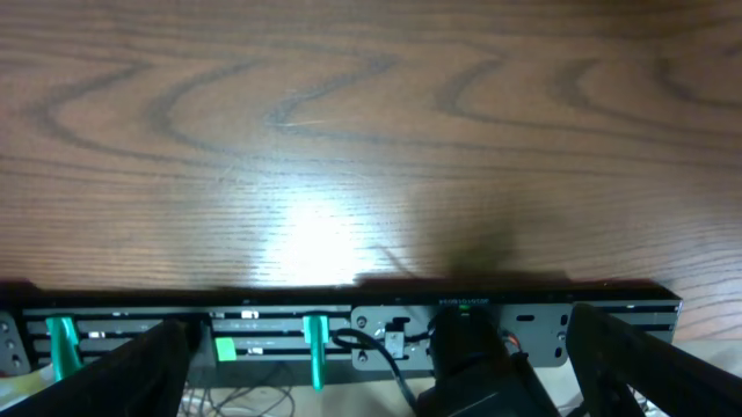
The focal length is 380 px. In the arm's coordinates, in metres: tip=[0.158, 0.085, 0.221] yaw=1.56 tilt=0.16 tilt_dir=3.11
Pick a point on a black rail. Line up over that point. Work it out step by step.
Black rail: at (347, 319)
Going straight down, the gripper lands at: (368, 176)
Gap right in the image ≈ -0.019 m
Gap up in the image ≈ -0.127 m
Image right, in the arm's axes = (cos(yaw), sin(yaw)) = (cos(1.56), sin(1.56)) = (0.011, 1.000)
Image up, in the arm's axes = (-sin(yaw), cos(yaw)) = (-1.000, 0.011)
Move = gap right * image right + gap up * image up = -0.019 * (0.011, 1.000) + (-0.127) * (-1.000, 0.011) = (0.127, -0.020) m
New position = tip + move = (0.158, 0.085) + (0.127, -0.020) = (0.285, 0.065) m
Length of the move = sqrt(0.127^2 + (-0.020)^2) = 0.129 m
Lined up to begin with (within 0.02 m)? 0.129 >= 0.02, so no
